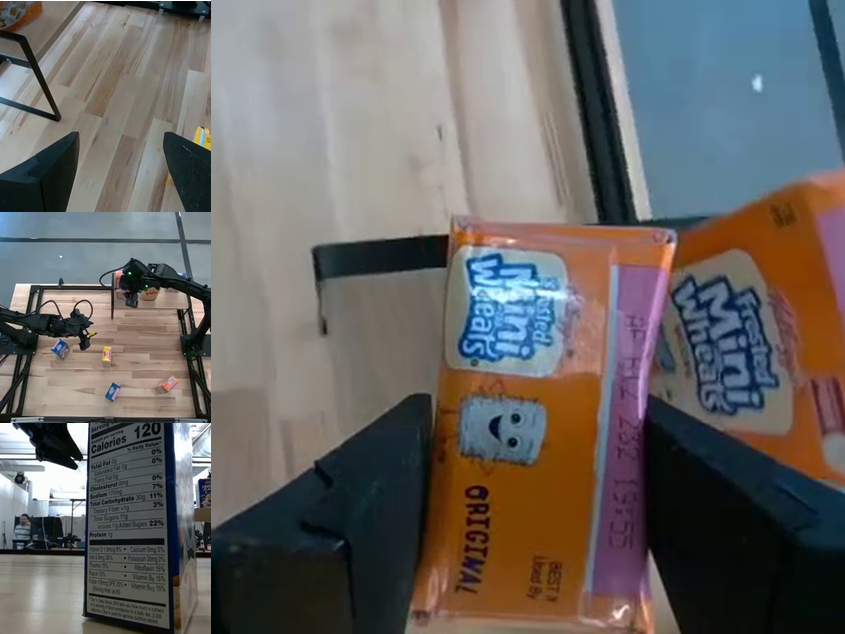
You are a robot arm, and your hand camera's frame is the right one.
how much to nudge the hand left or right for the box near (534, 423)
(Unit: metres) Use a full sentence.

Laterally, the box near (534, 423) lies away from the gripper tips by 0.002m to the left.

